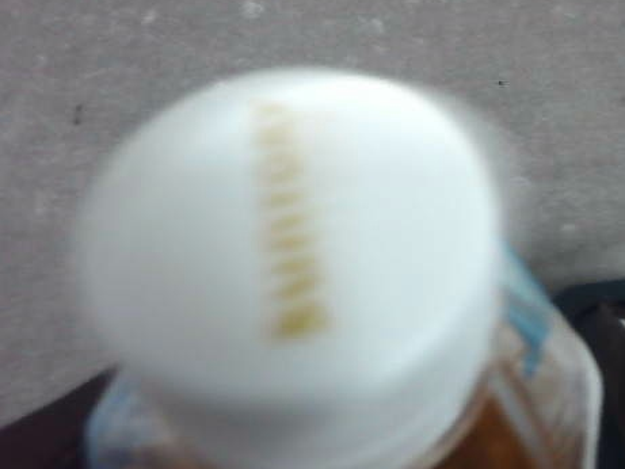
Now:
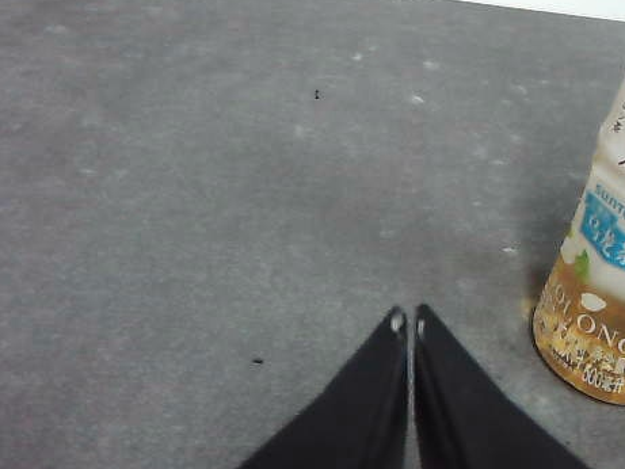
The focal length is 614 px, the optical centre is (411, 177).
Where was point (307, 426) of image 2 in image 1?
on the gripper
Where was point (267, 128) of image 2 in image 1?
[23, 212]
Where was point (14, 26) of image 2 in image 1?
out of view
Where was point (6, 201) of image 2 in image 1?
out of view
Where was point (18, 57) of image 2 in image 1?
out of view
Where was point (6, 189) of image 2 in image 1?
out of view
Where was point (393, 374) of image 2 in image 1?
on the gripper
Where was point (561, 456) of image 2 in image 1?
on the gripper
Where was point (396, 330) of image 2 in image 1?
on the gripper
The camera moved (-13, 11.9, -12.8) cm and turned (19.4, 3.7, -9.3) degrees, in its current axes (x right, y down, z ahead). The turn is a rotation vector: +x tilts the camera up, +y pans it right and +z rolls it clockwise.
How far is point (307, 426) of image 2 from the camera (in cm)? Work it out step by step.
In image 1: it moves with the camera, so can't triangulate
Depth by eye ≈ 7.9 cm
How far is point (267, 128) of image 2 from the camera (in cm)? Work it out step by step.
In image 1: (23, 212)
Lens distortion: small
Without the rotation = (23, 212) rotated by (-19.4, -3.7, 9.3) degrees = (-81, 362)
Disparity in x = -81 - 267 = -348 px
Pixels from centre = -81 - 411 = -492 px
Depth = (focal length × move right - pixels from centre × move ahead) / disparity = (614 × (-13) - (-492) × (-12.8)) / (-348) = (-7982 - 6297.6) / (-348) = -14279.6 / (-348) = 41.0 cm
